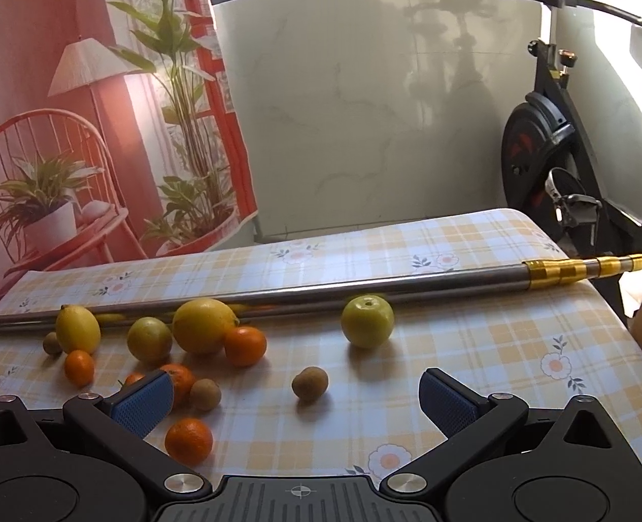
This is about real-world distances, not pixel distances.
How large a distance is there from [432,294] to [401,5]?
120.2 cm

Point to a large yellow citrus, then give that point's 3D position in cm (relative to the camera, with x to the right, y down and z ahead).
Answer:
(204, 325), at (-10.5, 5.8, 33.0)

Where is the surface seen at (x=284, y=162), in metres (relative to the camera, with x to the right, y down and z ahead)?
(-0.133, -0.370, 1.394)

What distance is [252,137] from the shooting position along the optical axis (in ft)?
4.387

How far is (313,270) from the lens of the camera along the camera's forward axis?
453 millimetres

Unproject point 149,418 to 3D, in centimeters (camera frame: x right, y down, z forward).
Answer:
(-5.2, 4.8, 10.1)

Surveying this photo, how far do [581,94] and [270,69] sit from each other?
104.5 cm

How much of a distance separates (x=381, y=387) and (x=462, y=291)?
0.132m

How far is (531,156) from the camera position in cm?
101.6

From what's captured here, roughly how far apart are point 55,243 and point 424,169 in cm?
126.4

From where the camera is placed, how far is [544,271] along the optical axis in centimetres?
34.2

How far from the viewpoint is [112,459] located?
0.060 m

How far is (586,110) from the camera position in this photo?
0.888 m

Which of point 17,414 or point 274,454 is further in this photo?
point 274,454

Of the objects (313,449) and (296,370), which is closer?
(313,449)

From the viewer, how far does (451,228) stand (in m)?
0.492

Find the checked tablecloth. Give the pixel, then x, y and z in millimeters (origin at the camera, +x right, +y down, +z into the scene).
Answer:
[466,253], at (174, -10, 433)

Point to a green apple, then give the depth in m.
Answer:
(367,322), 0.313 m

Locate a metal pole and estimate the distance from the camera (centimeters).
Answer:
(264,296), 37.6 centimeters

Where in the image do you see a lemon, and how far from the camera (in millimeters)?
[77, 329], 345 millimeters

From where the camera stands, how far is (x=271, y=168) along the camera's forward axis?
1403 mm

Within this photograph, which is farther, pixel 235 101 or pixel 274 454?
pixel 235 101
